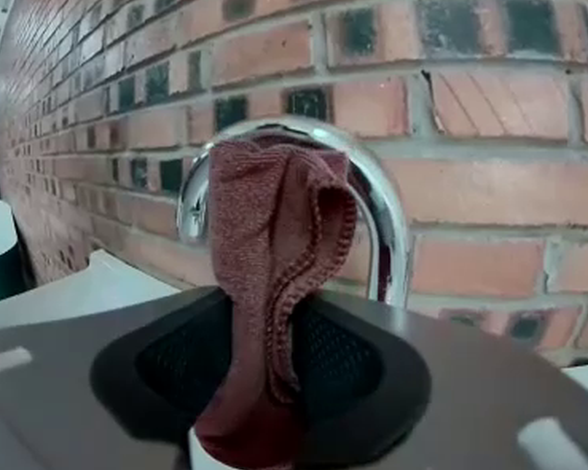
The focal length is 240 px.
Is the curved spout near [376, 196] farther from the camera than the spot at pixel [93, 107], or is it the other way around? The spot at pixel [93, 107].
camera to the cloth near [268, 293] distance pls About 9.6 centimeters.
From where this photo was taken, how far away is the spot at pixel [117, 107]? Its depth is about 27.6 centimeters.
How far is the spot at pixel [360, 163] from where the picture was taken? 10.5 centimeters from the camera.
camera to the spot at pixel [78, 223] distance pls Close to 45.5 centimeters.
